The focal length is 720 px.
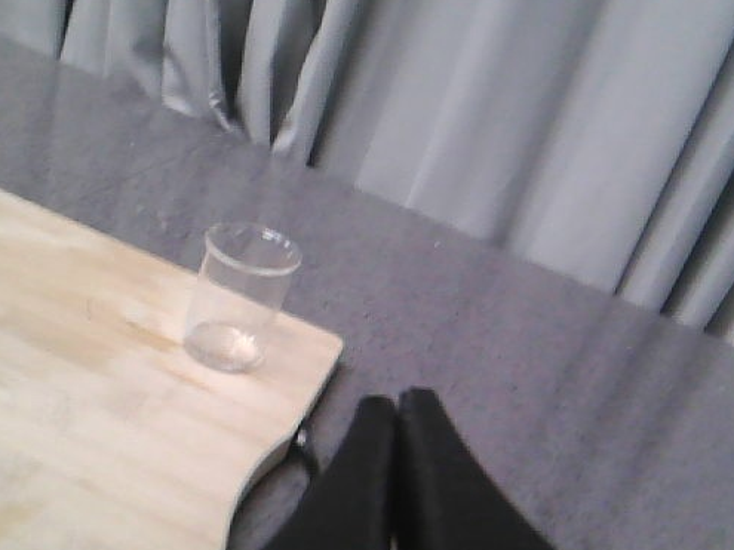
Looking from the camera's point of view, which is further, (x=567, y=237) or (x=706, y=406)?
(x=567, y=237)

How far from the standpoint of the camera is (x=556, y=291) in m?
0.685

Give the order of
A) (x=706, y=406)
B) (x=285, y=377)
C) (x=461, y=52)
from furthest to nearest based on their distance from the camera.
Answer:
(x=461, y=52) > (x=706, y=406) > (x=285, y=377)

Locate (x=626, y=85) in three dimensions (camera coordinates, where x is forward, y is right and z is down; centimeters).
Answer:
(66.8, 24.4, -17.8)

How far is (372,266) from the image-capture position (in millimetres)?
598

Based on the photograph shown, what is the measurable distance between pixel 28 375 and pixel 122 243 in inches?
5.63

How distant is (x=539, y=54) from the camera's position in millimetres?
674

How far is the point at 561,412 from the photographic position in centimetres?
48.6

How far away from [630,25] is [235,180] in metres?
0.390

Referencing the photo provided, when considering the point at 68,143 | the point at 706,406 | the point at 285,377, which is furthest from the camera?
the point at 68,143

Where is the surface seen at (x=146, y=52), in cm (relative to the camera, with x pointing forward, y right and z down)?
(76.1, -22.8, -23.0)

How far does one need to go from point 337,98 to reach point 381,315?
31.1 cm

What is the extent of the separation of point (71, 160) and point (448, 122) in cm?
34.0

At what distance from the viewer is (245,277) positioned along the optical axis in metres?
0.351

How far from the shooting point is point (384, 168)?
765 mm

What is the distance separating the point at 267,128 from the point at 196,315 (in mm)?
423

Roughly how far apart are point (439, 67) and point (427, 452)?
66.6 centimetres

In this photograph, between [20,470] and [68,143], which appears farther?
[68,143]

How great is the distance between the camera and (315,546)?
74 millimetres

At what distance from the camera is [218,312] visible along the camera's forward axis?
1.191ft

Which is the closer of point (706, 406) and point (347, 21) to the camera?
point (706, 406)

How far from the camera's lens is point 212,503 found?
0.295 m

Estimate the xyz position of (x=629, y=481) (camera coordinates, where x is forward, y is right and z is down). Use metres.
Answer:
(0.439, 0.159, 0.125)
